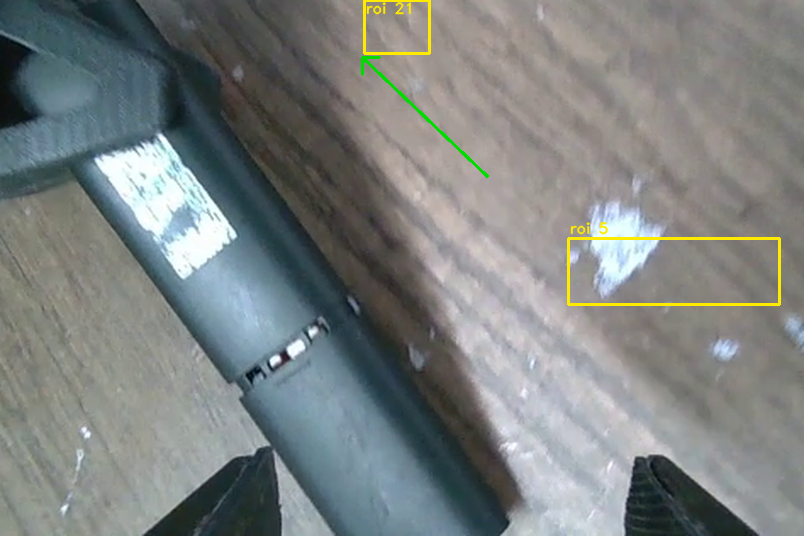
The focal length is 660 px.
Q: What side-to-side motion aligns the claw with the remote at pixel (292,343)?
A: Left: 4.3 centimeters.
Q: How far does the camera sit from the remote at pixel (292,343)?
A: 15.4 centimeters.
